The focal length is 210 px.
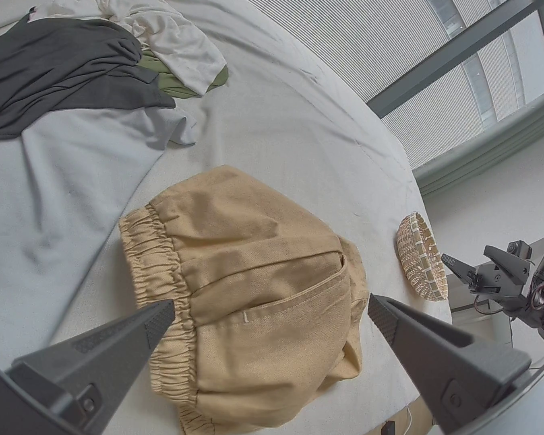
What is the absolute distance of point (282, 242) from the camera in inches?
5.56

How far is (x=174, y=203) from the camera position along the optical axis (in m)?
0.144

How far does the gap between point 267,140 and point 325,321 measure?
309mm

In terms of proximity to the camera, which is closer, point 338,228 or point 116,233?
point 116,233

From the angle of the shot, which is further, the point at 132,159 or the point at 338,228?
the point at 338,228

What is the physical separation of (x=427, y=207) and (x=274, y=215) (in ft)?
7.150

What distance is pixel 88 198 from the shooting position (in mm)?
149

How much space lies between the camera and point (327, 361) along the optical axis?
0.451 feet

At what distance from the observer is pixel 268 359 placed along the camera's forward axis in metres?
0.118

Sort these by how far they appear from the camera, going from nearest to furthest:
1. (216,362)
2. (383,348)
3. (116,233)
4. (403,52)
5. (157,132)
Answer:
(216,362), (116,233), (157,132), (383,348), (403,52)

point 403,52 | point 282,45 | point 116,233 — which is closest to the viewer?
point 116,233

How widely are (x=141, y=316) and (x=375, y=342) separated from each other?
430 millimetres

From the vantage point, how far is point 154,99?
20.4cm

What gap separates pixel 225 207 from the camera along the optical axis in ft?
0.500

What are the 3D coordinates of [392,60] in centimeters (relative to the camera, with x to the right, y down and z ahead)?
(77.5, -96.5, 98.1)

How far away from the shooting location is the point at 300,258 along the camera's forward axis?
0.142 metres

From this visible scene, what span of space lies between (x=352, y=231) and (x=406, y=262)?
0.213 meters

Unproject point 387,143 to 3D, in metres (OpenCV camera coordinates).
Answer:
(0.652, -0.400, 1.031)

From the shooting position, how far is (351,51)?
975 mm

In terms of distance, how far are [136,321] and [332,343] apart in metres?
0.135

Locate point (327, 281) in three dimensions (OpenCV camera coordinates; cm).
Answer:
(4.0, 4.7, 14.9)

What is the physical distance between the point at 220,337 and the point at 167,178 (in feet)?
0.608
